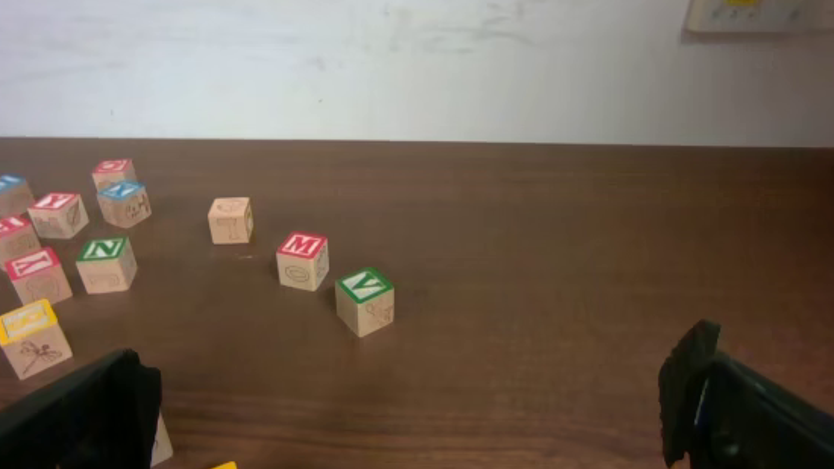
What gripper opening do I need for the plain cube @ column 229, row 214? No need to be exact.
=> 35 mm.
